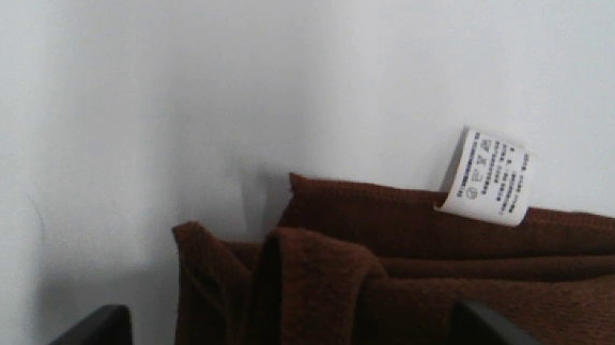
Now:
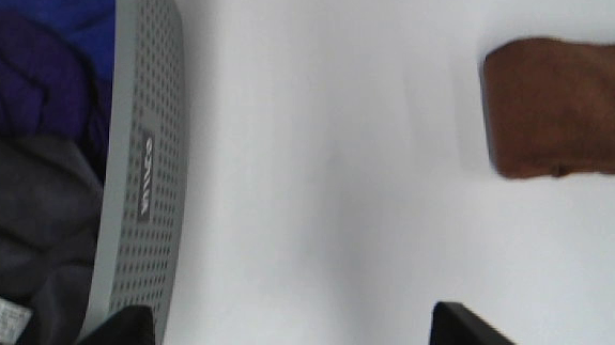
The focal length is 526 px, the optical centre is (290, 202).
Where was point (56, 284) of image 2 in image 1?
out of view
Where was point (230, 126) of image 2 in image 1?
out of view
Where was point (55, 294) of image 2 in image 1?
out of view
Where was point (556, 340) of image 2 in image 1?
out of view
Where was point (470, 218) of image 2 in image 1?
out of view
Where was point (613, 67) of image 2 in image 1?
out of view
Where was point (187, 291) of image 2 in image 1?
out of view
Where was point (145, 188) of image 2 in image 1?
out of view
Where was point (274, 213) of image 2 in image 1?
out of view
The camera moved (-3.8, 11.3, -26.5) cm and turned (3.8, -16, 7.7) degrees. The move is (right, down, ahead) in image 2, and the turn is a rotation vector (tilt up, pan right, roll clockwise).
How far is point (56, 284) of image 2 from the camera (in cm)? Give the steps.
In image 1: out of view, so can't triangulate
Estimated depth ≈ 37.8 cm
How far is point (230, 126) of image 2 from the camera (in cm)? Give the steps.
In image 1: out of view, so can't triangulate
Estimated depth ≈ 42.7 cm
